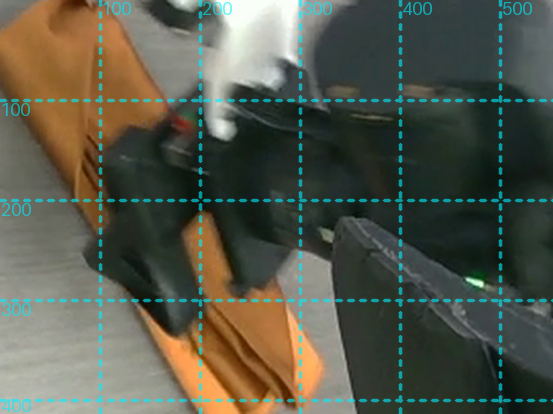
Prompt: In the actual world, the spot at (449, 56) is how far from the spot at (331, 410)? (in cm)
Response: Approximately 34.6 cm

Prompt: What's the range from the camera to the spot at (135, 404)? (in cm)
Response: Approximately 43.2 cm

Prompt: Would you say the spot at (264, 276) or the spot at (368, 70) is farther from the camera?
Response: The spot at (264, 276)

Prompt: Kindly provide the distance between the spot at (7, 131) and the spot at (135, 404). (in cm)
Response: Approximately 16.0 cm

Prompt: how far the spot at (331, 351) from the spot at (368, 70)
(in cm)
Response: Approximately 33.1 cm

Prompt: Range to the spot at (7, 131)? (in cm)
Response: Approximately 40.3 cm

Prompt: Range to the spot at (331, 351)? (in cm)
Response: Approximately 53.2 cm

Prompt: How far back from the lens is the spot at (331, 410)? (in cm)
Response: Approximately 52.3 cm

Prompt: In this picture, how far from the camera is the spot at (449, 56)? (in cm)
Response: Approximately 22.1 cm

